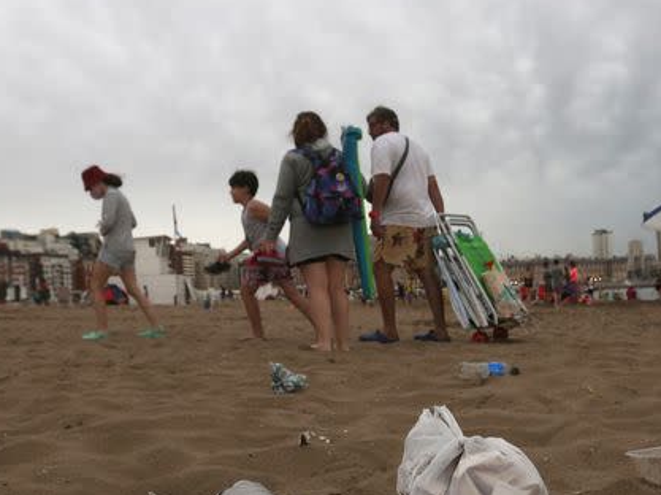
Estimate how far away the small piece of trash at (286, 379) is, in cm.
346.9
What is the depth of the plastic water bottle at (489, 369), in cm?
366.0
